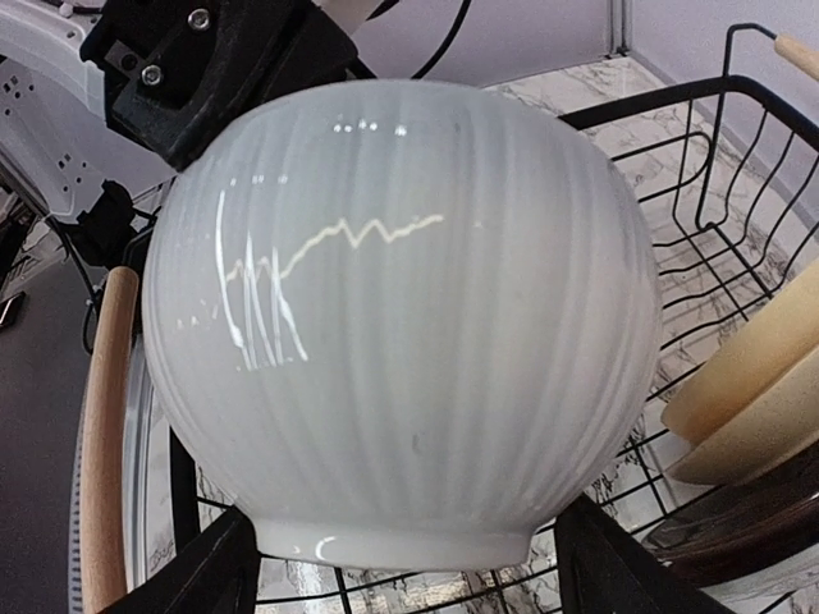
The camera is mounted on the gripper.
To aim straight at the white bowl at column 402, row 301, how far up or down in the tool frame should the gripper travel? Answer in a sentence.
Answer: In end-effector coordinates, the vertical delta from the gripper's pointing axis to the white bowl at column 402, row 301 is 0.064 meters up.
Lateral offset, tool tip to the white bowl at column 402, row 301? Answer in a sentence.
Answer: In the left-right direction, the white bowl at column 402, row 301 is displaced from the claw by 0.002 meters left.
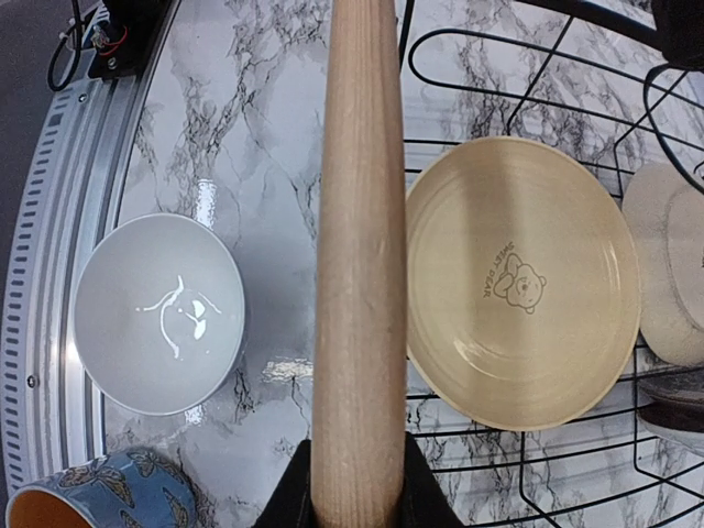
To aim straight at the patterned mug, how far up or down in the tool frame should the gripper travel? Answer in a sentence.
Answer: In end-effector coordinates, the vertical delta from the gripper's pointing axis to the patterned mug is 0.105 meters down.
Lateral offset, tool tip to the patterned mug? Answer in a sentence.
Answer: In the left-right direction, the patterned mug is displaced from the claw by 0.126 meters left.
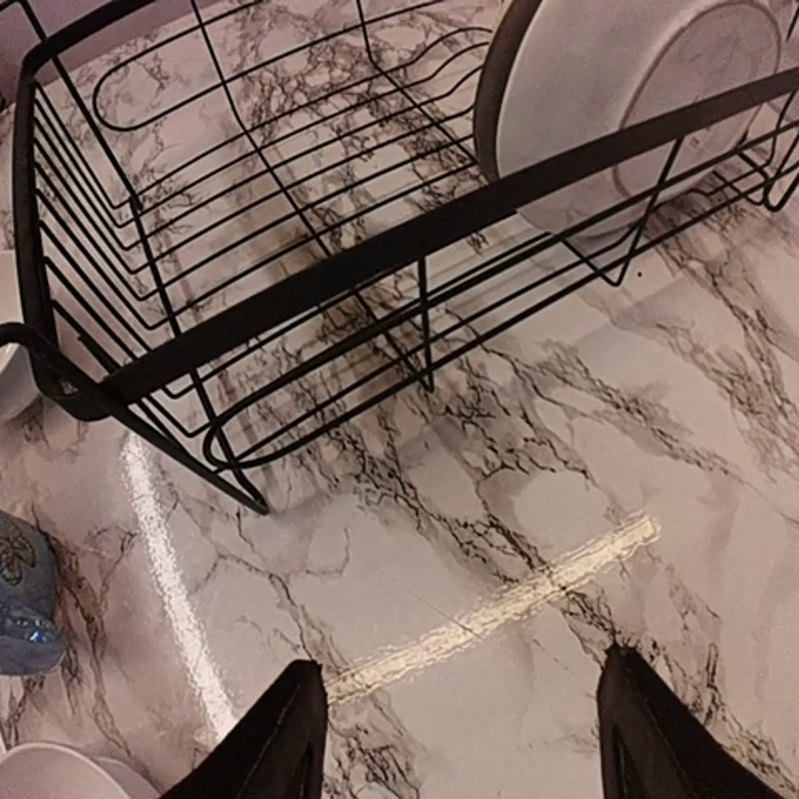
To aim straight at the plate at column 575, row 70, how far up or down in the tool frame should the gripper travel? Answer in a sentence.
Answer: In end-effector coordinates, the vertical delta from the gripper's pointing axis to the plate at column 575, row 70 is 0.114 meters up.
Lateral offset, tool tip to the plate at column 575, row 70? Answer in a sentence.
Answer: In the left-right direction, the plate at column 575, row 70 is displaced from the claw by 0.048 meters right.
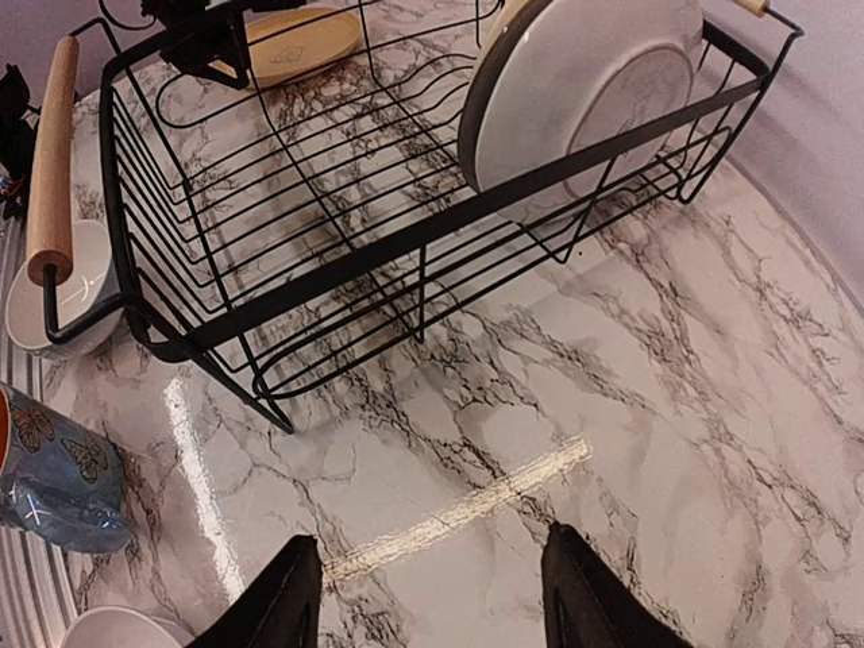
To aim straight at the plate at column 574, row 73, how far up or down in the tool frame should the gripper travel? Answer in a sentence.
Answer: In end-effector coordinates, the vertical delta from the gripper's pointing axis to the plate at column 574, row 73 is 0.109 meters up.
Lateral offset, tool tip to the rack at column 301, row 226? Answer in a sentence.
Answer: In the left-right direction, the rack is displaced from the claw by 0.102 meters left.
